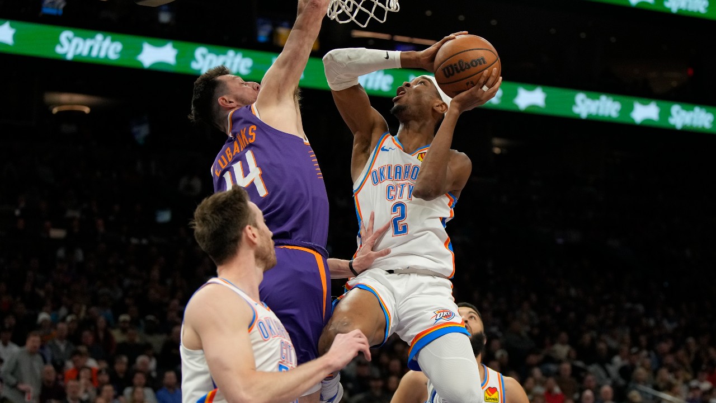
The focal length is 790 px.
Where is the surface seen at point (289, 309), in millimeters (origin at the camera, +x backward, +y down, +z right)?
(-3527, 482, -307)

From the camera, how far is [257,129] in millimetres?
3859

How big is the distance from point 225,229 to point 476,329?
304 cm

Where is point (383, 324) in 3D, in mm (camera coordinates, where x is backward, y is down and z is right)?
(-4109, 643, 133)

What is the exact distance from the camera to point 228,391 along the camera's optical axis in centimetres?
275

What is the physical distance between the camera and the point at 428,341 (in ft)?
13.6

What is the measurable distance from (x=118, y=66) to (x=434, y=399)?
981cm

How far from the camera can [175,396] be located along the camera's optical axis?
30.4ft

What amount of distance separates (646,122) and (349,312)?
14031mm

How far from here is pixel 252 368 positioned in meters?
2.80

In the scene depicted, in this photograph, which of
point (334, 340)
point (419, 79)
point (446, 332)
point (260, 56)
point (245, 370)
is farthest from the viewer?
point (260, 56)

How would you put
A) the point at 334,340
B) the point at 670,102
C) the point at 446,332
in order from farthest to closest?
the point at 670,102 → the point at 446,332 → the point at 334,340

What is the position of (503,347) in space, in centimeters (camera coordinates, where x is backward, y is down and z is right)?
(-1300, 241, 240)

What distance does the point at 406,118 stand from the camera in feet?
15.6

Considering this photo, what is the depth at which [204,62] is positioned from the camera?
531 inches

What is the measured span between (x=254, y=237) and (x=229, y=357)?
0.52 metres

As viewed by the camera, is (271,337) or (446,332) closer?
(271,337)

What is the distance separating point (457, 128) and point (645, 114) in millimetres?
6624

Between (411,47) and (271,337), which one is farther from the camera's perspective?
(411,47)

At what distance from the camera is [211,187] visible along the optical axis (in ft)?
52.2

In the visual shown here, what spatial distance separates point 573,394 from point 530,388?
994 millimetres

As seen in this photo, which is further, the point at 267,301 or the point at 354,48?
the point at 354,48

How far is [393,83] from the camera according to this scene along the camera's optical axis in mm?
14328
